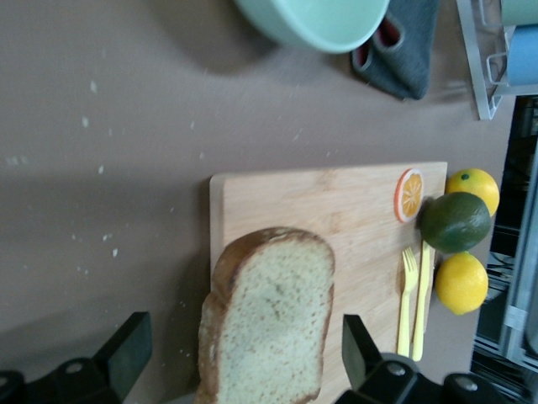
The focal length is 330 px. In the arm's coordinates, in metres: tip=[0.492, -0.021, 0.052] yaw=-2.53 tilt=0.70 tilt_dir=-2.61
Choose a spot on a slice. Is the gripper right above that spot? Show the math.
Slice: at (266, 310)
Going straight down, the gripper lands at: (205, 292)
Error right in the image ≈ 0.036 m
Error up in the image ≈ -0.018 m
Image right, in the arm's axes = (cos(yaw), sin(yaw)) = (cos(-2.53), sin(-2.53)) = (-0.819, -0.574)
Image up, in the arm's axes = (-sin(yaw), cos(yaw)) = (0.574, -0.819)
Move = error right × image right + error up × image up = 0.036 × (-0.819, -0.574) + (-0.018) × (0.574, -0.819) = (-0.040, -0.006) m
Target = tip + move = (0.492, -0.021) + (-0.040, -0.006) = (0.452, -0.027) m
Distance to move = √((-0.040)² + (-0.006)²) = 0.040 m
Lined up (within 0.02 m)? 0.040 ≥ 0.02, so no
